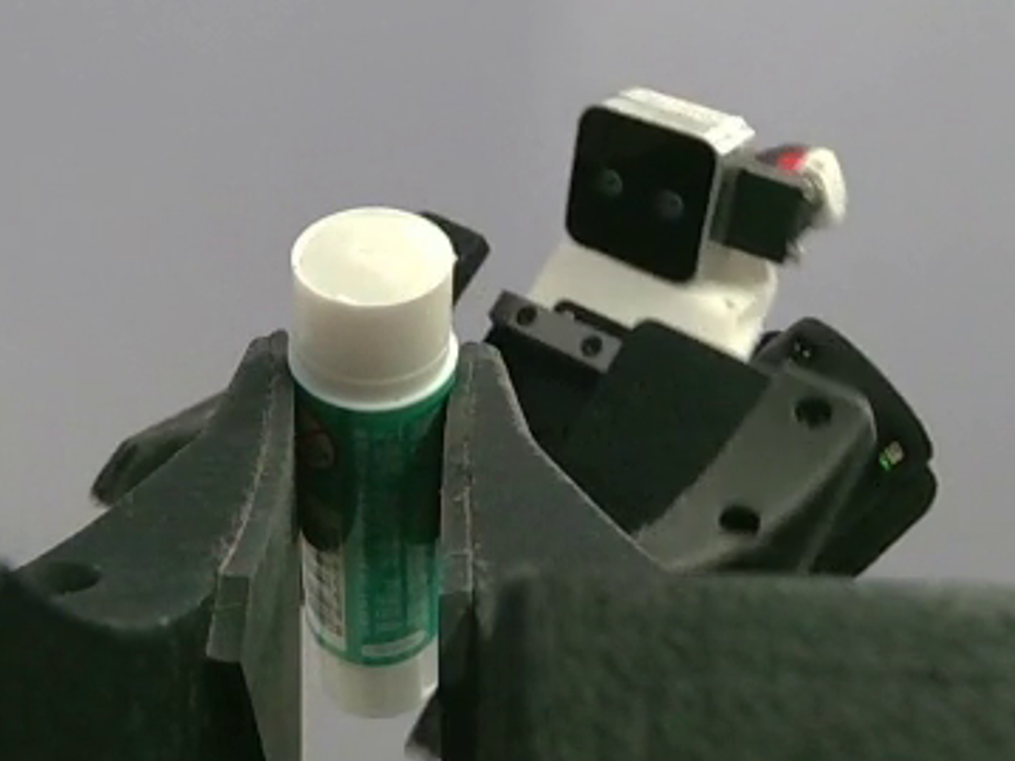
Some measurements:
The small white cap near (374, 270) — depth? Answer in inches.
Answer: That's 4.7 in.
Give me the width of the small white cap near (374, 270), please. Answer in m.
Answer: It's about 0.017 m across.
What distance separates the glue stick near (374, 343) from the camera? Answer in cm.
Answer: Roughly 11.9 cm.
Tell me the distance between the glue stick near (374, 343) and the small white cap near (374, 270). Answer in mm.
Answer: Somewhere around 8 mm.
